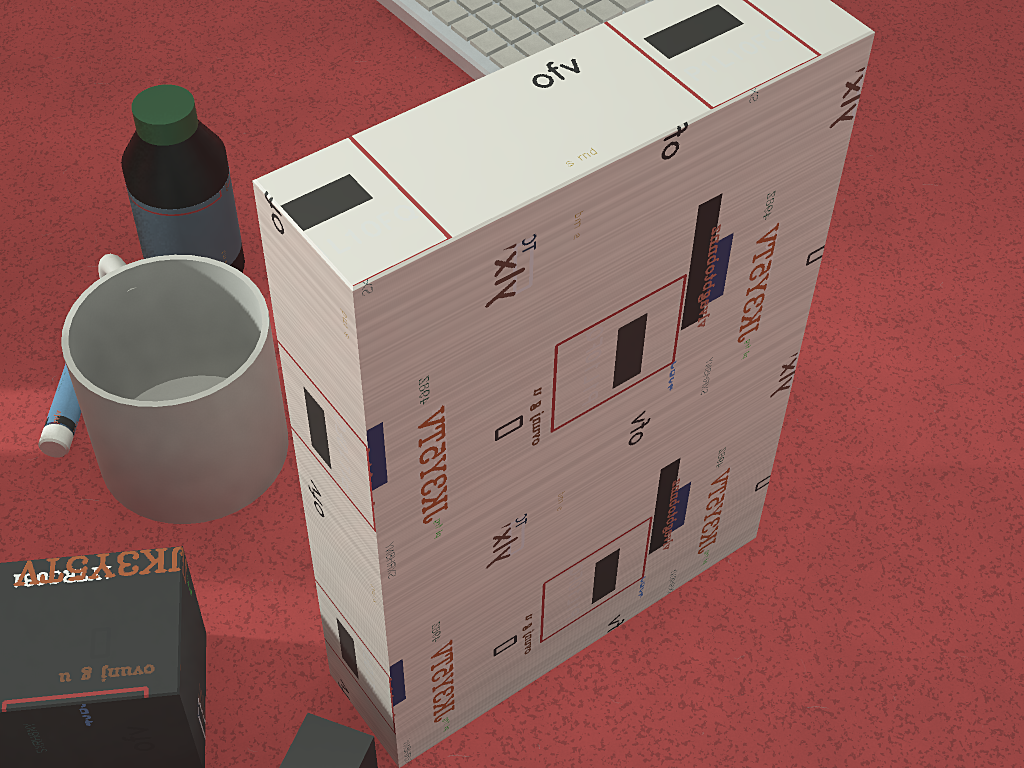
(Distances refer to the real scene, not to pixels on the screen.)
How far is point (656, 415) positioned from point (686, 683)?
5.92 inches

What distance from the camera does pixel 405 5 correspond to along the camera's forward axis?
0.948 metres

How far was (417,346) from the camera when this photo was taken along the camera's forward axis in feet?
1.476

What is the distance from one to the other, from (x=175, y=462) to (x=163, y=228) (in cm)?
14.5

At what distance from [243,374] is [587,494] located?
0.172 m

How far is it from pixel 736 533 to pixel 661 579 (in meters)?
0.044

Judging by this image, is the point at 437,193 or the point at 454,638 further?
the point at 454,638

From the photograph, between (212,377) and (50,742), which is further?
(212,377)

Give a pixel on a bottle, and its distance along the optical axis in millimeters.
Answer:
(180, 181), 744 millimeters

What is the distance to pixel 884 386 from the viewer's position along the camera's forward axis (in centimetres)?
77.1

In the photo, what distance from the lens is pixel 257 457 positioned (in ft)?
2.307

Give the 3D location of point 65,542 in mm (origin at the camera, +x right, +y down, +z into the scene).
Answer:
(-206, 73, 705)

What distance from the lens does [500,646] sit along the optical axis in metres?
0.617

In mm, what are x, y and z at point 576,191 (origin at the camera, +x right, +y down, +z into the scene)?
(19, -56, 448)

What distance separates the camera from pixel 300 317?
1.524 ft

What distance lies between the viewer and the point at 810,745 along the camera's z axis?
25.33 inches

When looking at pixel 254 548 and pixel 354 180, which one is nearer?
pixel 354 180

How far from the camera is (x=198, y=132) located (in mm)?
747
